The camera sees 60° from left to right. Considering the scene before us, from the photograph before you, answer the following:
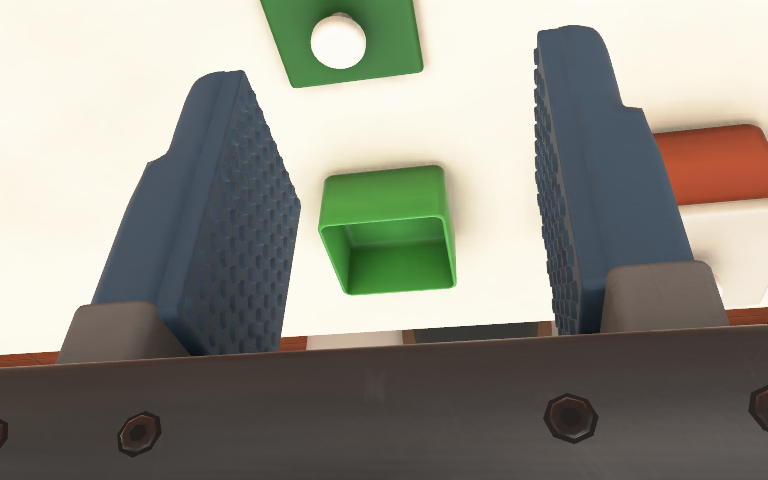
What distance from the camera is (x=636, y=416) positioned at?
60 millimetres

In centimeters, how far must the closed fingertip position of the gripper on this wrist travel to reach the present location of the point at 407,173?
40.1

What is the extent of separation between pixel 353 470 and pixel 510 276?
0.601 m

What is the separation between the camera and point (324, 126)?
0.506m

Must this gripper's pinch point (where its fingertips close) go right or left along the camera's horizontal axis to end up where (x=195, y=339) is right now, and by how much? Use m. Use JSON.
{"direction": "left", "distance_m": 0.030}

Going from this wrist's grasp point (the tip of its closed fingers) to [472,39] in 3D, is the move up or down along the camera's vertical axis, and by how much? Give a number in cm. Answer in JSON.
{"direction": "up", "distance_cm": 11.1}

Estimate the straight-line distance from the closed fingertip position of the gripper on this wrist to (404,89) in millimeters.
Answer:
357

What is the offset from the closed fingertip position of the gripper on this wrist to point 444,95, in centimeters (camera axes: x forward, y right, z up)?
(34.9, 4.0, 8.2)

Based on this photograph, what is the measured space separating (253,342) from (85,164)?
1.629 feet

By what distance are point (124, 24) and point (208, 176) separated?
0.393 m

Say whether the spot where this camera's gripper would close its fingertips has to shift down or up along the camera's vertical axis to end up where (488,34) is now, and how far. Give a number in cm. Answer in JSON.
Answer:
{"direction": "up", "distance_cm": 11.4}

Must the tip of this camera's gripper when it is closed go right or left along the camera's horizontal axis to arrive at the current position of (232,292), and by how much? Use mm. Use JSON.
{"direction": "left", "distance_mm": 28}

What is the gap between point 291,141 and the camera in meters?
0.519

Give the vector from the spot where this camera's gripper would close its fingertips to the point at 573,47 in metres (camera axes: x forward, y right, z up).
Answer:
(-0.025, 0.026, 0.009)

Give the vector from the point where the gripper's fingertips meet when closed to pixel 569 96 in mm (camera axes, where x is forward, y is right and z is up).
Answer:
(-31, 24, 0)

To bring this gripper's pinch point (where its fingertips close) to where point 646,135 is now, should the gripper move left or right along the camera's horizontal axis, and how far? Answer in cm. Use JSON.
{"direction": "right", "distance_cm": 3.2}

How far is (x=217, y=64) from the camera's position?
18.29 inches

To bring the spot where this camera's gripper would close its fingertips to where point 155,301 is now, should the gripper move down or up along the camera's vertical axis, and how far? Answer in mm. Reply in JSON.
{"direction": "down", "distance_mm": 30}

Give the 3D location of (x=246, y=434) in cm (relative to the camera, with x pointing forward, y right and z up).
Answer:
(6.6, -1.4, -1.9)

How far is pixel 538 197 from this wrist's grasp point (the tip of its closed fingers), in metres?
0.030
